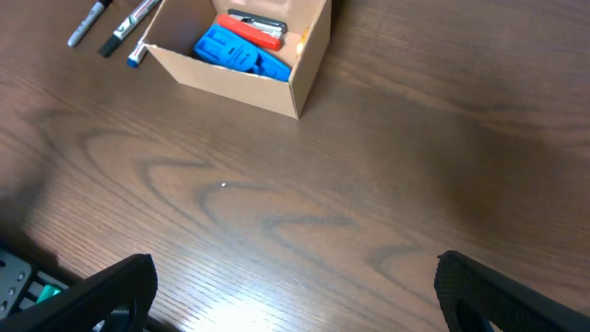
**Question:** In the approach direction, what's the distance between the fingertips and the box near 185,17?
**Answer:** Measured along the approach axis, the fingertips are short of the box near 185,17 by 38.1cm.

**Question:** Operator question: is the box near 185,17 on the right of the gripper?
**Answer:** No

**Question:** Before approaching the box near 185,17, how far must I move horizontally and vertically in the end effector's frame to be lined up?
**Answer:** To line the gripper up with the box near 185,17 in its own frame, it should move 14.8cm to the left and 8.6cm up.

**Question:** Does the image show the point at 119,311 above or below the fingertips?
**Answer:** The point at 119,311 appears below the fingertips in the image.

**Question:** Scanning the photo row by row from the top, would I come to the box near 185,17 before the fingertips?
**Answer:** Yes.

